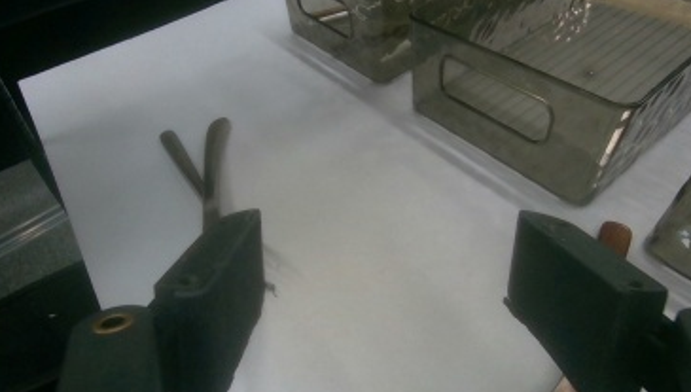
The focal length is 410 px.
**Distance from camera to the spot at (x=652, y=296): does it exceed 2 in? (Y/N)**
Y.

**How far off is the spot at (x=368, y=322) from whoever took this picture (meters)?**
0.219 m.

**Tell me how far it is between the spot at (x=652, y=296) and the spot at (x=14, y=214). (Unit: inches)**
63.8 in.

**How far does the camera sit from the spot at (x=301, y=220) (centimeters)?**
27.2 cm.

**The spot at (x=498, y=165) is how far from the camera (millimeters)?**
281 mm.

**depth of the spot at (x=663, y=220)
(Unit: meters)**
0.208 m.

